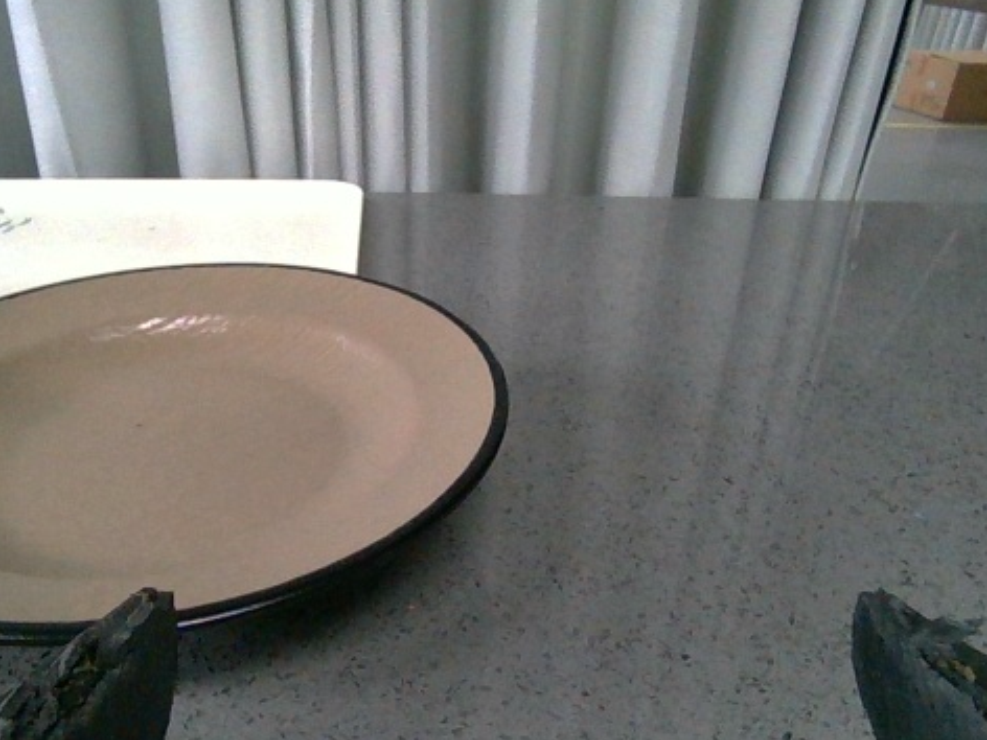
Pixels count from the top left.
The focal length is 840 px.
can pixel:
Can not visible.
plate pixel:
(136, 429)
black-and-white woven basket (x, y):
No black-and-white woven basket in view.
